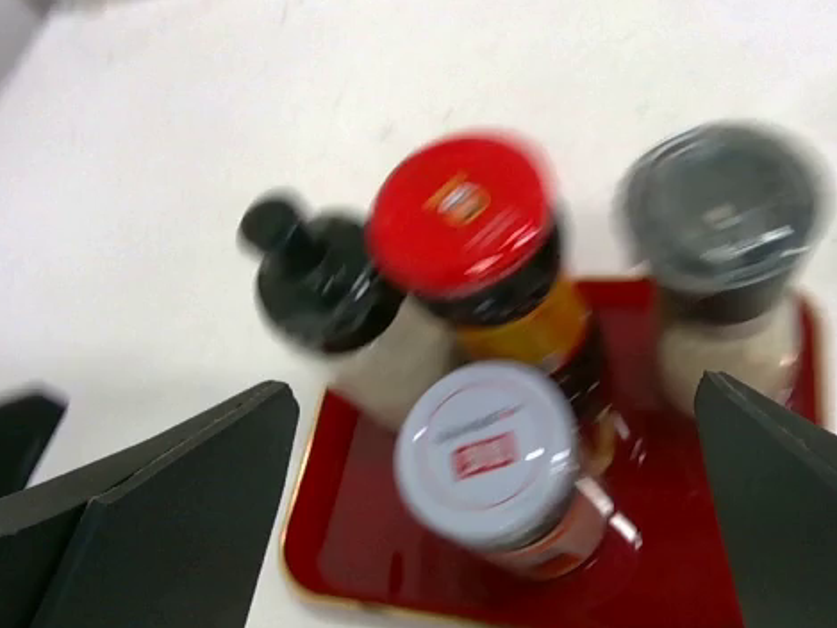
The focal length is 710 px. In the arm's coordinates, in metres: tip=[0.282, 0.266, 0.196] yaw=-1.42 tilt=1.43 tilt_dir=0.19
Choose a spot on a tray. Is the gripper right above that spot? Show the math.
Tray: pixel (659, 594)
Spot straight below the gripper: (618, 564)
Offset right in the picture: about 0.016 m
Offset up in the picture: about -0.013 m
Picture right, in the arm's axes = (cos(yaw), sin(yaw)) = (cos(-1.42), sin(-1.42)) = (0.150, -0.989)
Picture up, in the arm's axes = (-sin(yaw), cos(yaw)) = (0.989, 0.150)
Move = offset right * picture right + offset up * picture up = 0.016 * (0.150, -0.989) + (-0.013) * (0.989, 0.150) = (-0.010, -0.018) m
Goal = tip + move = (0.282, 0.266) + (-0.010, -0.018) = (0.272, 0.248) m
Length of the move = sqrt((-0.010)^2 + (-0.018)^2) = 0.021 m
Lined up (within 0.02 m)? 0.021 >= 0.02, so no
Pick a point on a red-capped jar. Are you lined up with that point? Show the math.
Red-capped jar: pixel (464, 232)
Spot straight below the gripper: (618, 564)
Offset right in the picture: about -0.023 m
Offset up in the picture: about 0.079 m
Picture right, in the arm's axes = (cos(yaw), sin(yaw)) = (cos(-1.42), sin(-1.42)) = (0.150, -0.989)
Picture up, in the arm's axes = (-sin(yaw), cos(yaw)) = (0.989, 0.150)
Move = offset right * picture right + offset up * picture up = -0.023 * (0.150, -0.989) + 0.079 * (0.989, 0.150) = (0.075, 0.035) m
Goal = tip + move = (0.282, 0.266) + (0.075, 0.035) = (0.357, 0.301) m
Length of the move = sqrt(0.075^2 + 0.035^2) = 0.083 m
Lined up (within 0.02 m)? 0.083 >= 0.02, so no
